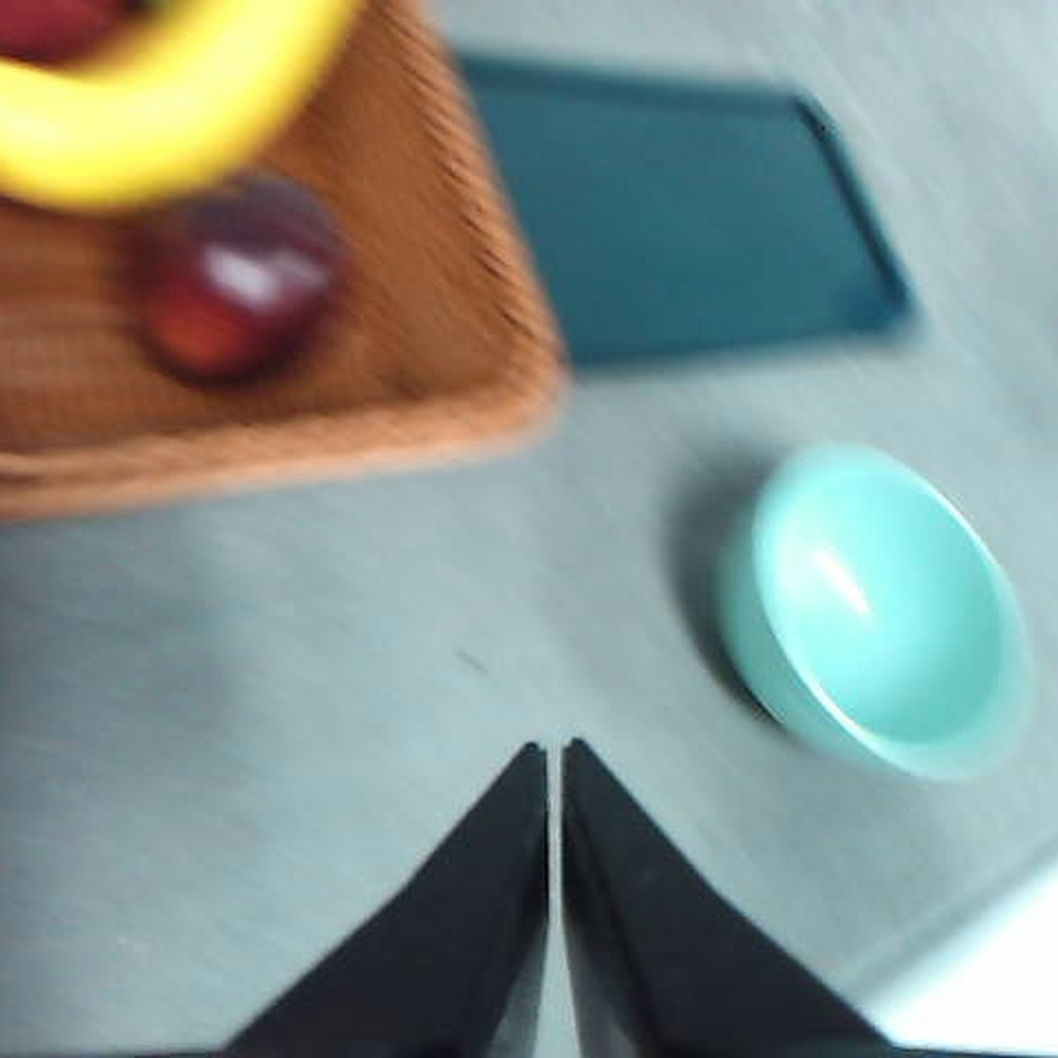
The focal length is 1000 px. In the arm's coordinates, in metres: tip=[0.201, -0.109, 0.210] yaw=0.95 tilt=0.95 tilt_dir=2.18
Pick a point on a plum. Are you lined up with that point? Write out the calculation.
Plum: pixel (236, 274)
Where the gripper would land if it went straight down: (267, 953)
Gap right in the picture ≈ -0.046 m
Gap up in the picture ≈ 0.166 m
Picture right, in the arm's axes = (cos(yaw), sin(yaw)) = (cos(0.95), sin(0.95)) = (0.582, 0.813)
Picture up, in the arm's axes = (-sin(yaw), cos(yaw)) = (-0.813, 0.582)
Move = gap right × picture right + gap up × picture up = -0.046 × (0.582, 0.813) + 0.166 × (-0.813, 0.582) = (-0.162, 0.059) m
New position = tip + move = (0.201, -0.109) + (-0.162, 0.059) = (0.039, -0.050) m
Distance to move = √((-0.162)² + 0.059²) = 0.172 m
Lined up (within 0.02 m)? 0.172 ≥ 0.02, so no
